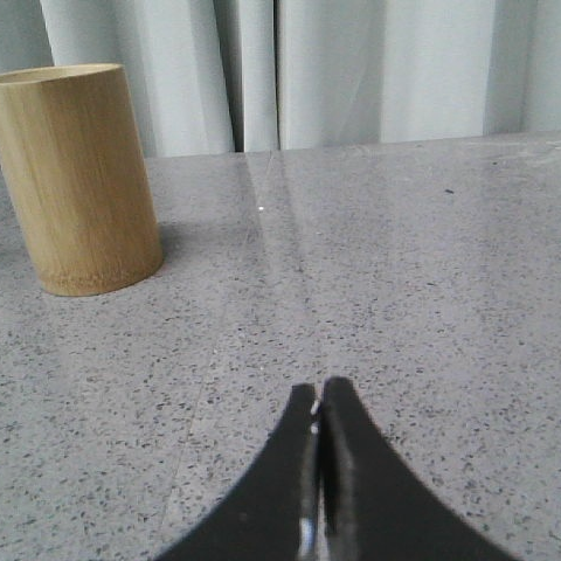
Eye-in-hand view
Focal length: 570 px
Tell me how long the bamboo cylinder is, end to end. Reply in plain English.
The longest side of the bamboo cylinder is approximately 147 millimetres.
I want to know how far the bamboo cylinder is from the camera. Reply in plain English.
The z-distance from the camera to the bamboo cylinder is 324 millimetres.
